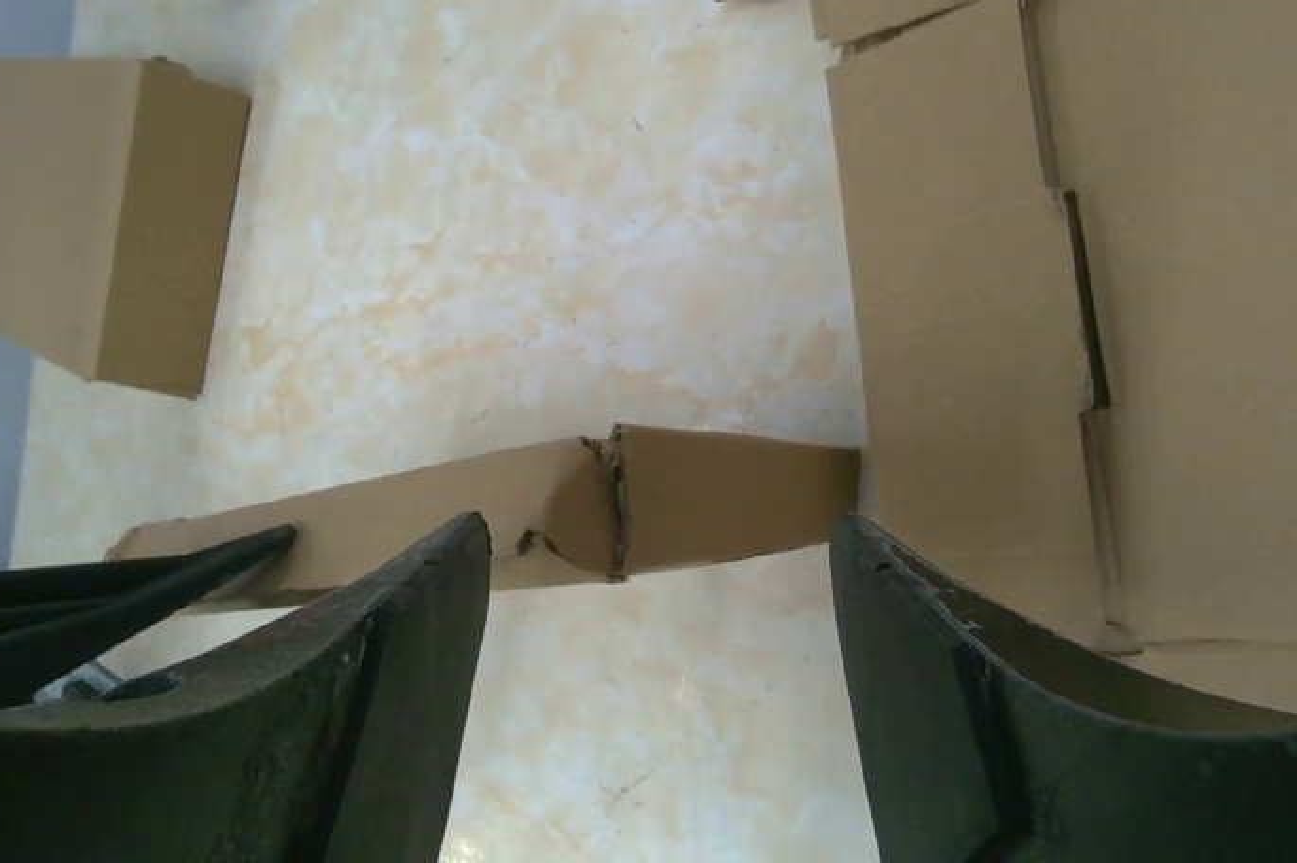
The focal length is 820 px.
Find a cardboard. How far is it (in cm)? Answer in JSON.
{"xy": [105, 135], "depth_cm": 46.3}
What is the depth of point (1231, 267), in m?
0.195
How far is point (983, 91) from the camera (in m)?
0.227
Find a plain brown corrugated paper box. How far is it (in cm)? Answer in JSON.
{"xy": [1246, 105], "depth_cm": 19.5}
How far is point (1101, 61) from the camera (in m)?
0.213
